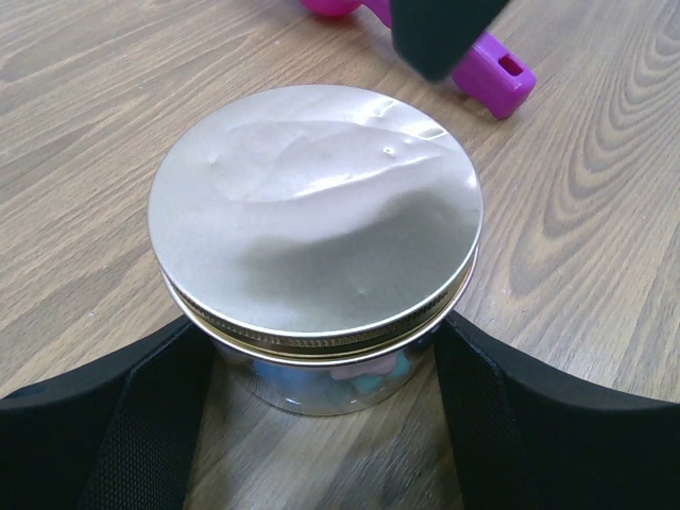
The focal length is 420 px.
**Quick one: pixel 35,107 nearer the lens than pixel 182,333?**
No.

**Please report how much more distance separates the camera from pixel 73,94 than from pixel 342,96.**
Estimated 100 mm.

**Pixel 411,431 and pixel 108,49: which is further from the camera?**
Pixel 108,49 lies farther out.

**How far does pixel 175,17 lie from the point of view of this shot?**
Somewhere near 263 mm.

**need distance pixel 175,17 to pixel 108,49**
I get 48 mm.

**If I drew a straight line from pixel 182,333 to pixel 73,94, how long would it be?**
About 183 mm, straight-line.

